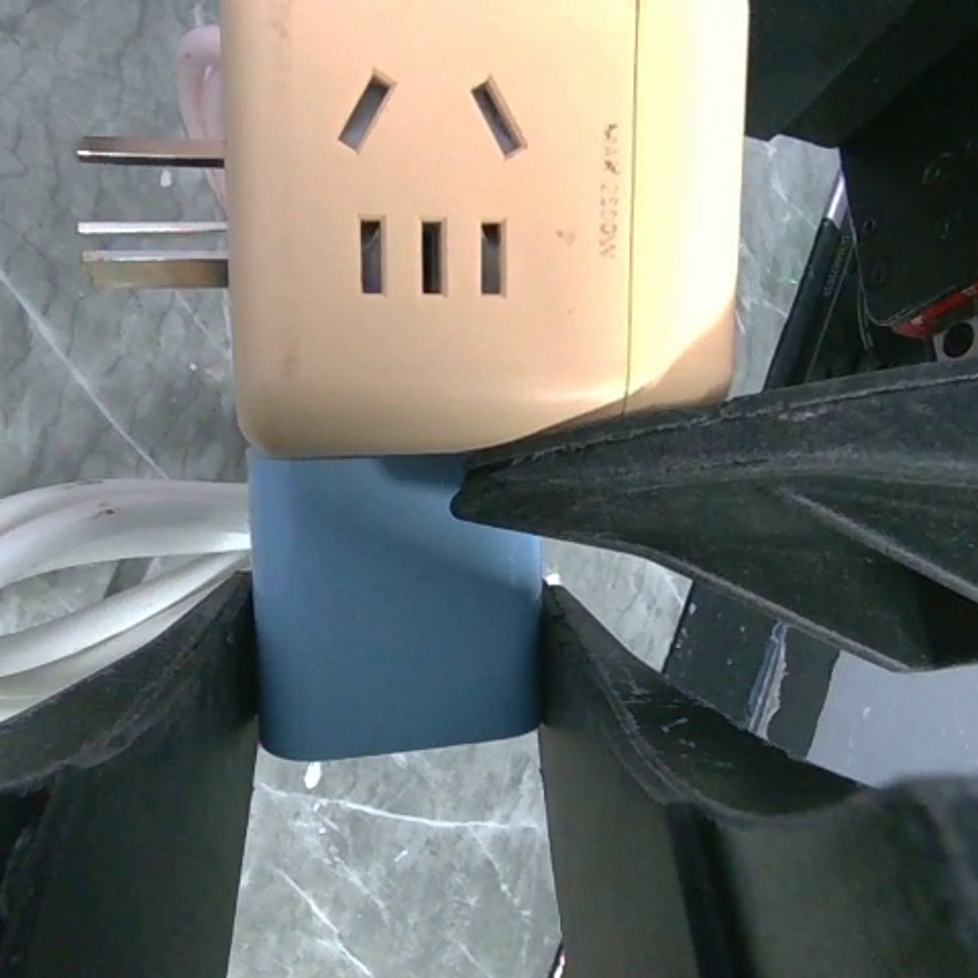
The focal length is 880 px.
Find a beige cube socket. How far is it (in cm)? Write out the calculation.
Location: (485, 143)
Edges: (231, 228), (738, 228)
Span in pixels = 738 − 231 = 507 px
Physical span ≈ 5.5 cm
Depth = focal length × physical span / span in pixels = 880 × 5.5 / 507 = 9.5 cm
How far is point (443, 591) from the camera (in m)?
0.12
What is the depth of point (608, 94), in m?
0.09
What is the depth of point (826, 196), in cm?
40.4
